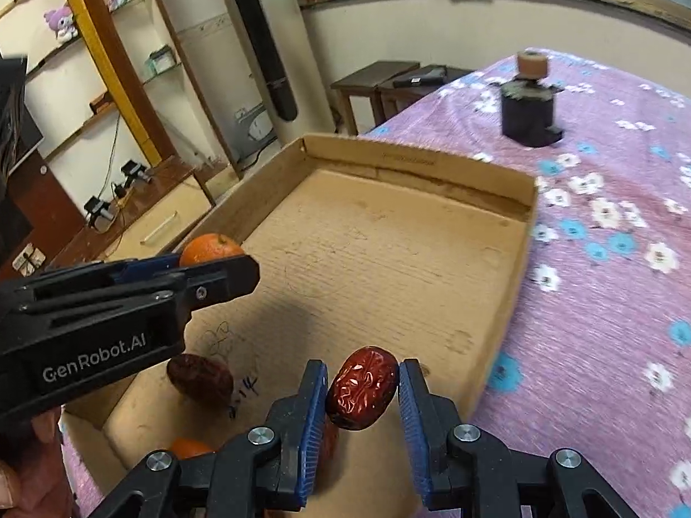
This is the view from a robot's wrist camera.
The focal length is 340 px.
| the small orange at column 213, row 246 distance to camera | 15.4 cm. |
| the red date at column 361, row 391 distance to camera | 11.1 cm. |
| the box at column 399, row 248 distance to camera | 22.7 cm. |
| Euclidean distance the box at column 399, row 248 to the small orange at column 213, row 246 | 12.1 cm. |
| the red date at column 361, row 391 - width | 2.0 cm. |
